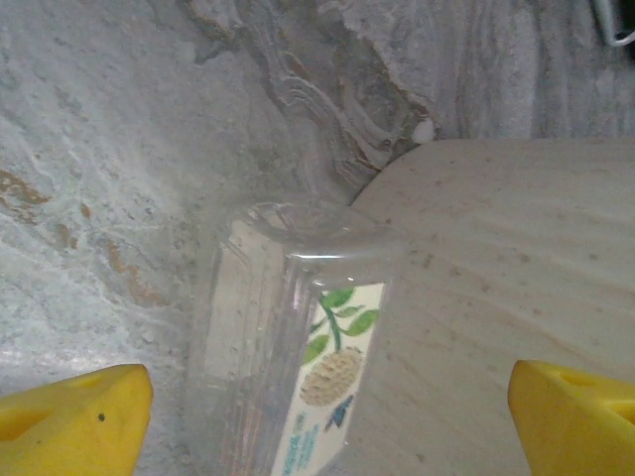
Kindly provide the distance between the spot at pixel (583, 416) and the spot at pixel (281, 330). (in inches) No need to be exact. Around 3 inches, point to point.
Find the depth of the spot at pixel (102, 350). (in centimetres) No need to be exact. 14 centimetres from the camera.
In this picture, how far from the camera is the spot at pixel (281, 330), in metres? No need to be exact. Approximately 0.11 metres.
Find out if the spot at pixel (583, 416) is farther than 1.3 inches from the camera Yes
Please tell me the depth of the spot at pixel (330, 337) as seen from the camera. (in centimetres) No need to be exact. I'd estimate 12 centimetres.
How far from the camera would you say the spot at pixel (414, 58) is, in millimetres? Roughly 201 millimetres from the viewpoint.
